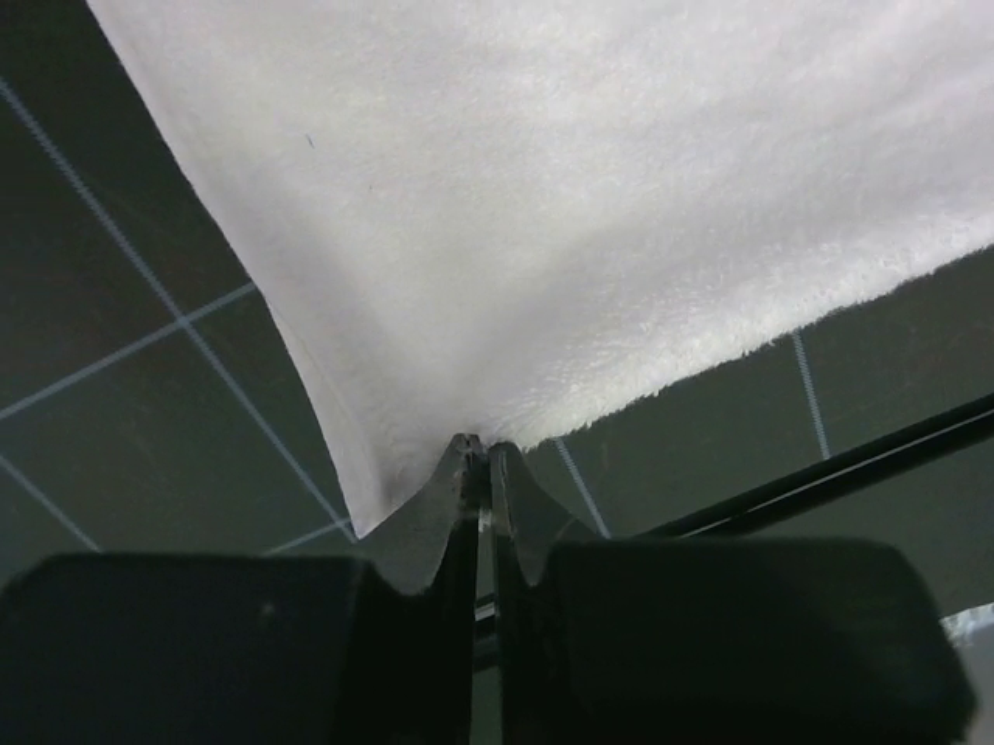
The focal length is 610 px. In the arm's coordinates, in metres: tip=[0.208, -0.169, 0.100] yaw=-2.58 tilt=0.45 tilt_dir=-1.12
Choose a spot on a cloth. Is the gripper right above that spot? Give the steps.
Cloth: pixel (508, 216)
Where the gripper would land: (477, 363)
Offset right in the picture: about 0.011 m
Offset up in the picture: about 0.045 m
Picture right, in the arm's axes = (cos(yaw), sin(yaw)) = (cos(-2.58), sin(-2.58)) = (-0.846, -0.533)
Picture up, in the arm's axes = (-sin(yaw), cos(yaw)) = (0.533, -0.846)
Move = offset right * picture right + offset up * picture up = 0.011 * (-0.846, -0.533) + 0.045 * (0.533, -0.846) = (0.015, -0.044) m
Goal = tip + move = (0.208, -0.169) + (0.015, -0.044) = (0.223, -0.213) m
Length of the move = sqrt(0.015^2 + (-0.044)^2) = 0.046 m
Lined up (within 0.02 m)? 0.046 >= 0.02, so no
